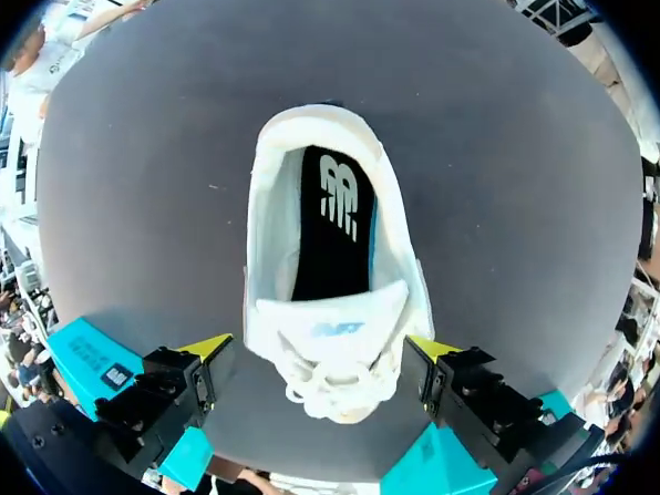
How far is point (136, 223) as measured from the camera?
0.222 meters

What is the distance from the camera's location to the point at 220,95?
0.182 metres

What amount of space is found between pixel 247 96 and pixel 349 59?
0.340 ft

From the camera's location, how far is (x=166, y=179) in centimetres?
20.6

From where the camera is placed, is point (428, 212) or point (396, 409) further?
point (396, 409)

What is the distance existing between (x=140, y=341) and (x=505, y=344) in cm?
55.5

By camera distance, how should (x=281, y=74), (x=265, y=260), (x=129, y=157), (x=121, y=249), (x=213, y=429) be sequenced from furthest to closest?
(x=213, y=429)
(x=121, y=249)
(x=129, y=157)
(x=281, y=74)
(x=265, y=260)

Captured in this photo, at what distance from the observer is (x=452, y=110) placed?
17.2 cm

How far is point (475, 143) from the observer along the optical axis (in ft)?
0.581

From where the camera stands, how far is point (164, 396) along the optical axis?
43 mm

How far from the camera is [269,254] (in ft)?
0.469

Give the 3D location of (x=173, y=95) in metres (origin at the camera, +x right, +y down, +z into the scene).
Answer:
(-0.177, -0.176, 0.181)

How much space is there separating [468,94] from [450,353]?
230 mm

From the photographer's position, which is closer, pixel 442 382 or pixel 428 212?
pixel 442 382

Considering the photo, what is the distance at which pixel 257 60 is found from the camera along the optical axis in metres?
0.170

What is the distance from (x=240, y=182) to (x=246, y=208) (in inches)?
1.03

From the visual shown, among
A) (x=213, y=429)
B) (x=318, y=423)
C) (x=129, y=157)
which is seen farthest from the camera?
(x=213, y=429)

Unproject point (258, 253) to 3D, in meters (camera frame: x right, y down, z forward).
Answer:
(-0.041, 0.003, 0.132)

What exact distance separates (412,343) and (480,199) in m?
0.169

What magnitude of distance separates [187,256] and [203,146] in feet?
0.394

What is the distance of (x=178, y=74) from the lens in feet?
0.571

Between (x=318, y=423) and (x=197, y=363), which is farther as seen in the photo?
(x=318, y=423)

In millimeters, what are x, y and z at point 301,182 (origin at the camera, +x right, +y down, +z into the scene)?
(-21, -48, 168)
